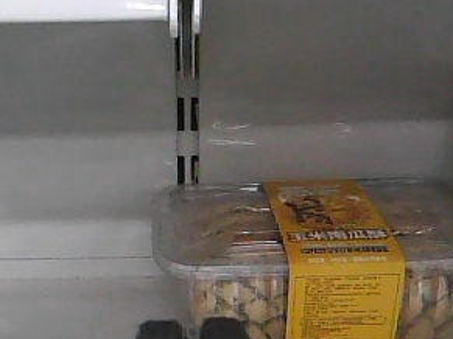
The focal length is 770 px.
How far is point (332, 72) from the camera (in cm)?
60.7
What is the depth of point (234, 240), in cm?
52.5
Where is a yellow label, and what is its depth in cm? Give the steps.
Pixel: (335, 265)
Opposite edges: (289, 277), (406, 265)
Size in the image = sqrt((406 - 289)**2 + (277 - 265)**2) = 118 px
Real size ~ 7.4 cm
Distance from the camera = focal length * real size / size in the image = 770 * 7.4 / 118 = 48.3 cm
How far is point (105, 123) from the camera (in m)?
0.62
